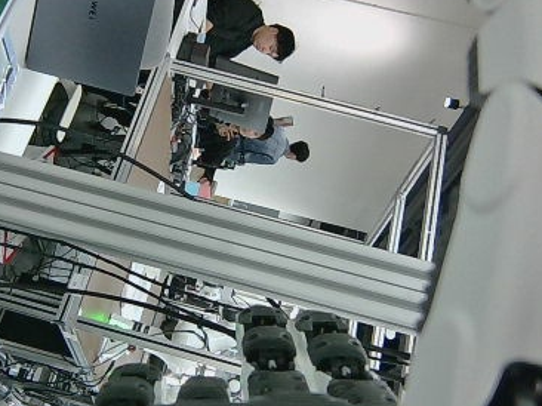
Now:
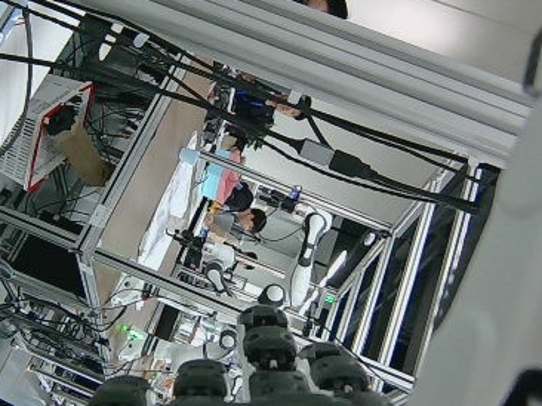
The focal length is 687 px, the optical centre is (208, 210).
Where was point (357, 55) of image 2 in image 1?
[278, 252]
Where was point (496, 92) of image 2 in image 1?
[404, 271]
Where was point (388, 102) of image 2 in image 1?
[310, 294]
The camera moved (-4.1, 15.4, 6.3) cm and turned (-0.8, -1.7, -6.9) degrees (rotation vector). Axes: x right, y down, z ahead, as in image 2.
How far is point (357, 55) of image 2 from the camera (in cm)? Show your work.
In image 1: (278, 252)
Lens distortion: small
With the camera's turn undone = (278, 252) rotated by (0.8, 1.7, 6.9) degrees = (294, 252)
Parallax in y = 252 - 55 = 197 px
Pixels from centre = 252 - 210 = 42 px
Depth = (focal length * move down - pixels from centre * move ahead) / parallax = (687 * 15.4 - 42 * 6.3) / 197 = (10579.8 - 264.6) / 197 = 10315.2 / 197 = 52.4 cm
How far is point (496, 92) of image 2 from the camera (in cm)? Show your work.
In image 1: (404, 271)
Lens distortion: small
With the camera's turn undone = (404, 271) rotated by (0.8, 1.7, 6.9) degrees = (418, 286)
Parallax in y = 286 - 92 = 194 px
Pixels from centre = 286 - 210 = 76 px
Depth = (focal length * move down - pixels from centre * move ahead) / parallax = (687 * 15.4 - 76 * 6.3) / 194 = (10579.8 - 478.8) / 194 = 10101 / 194 = 52.1 cm
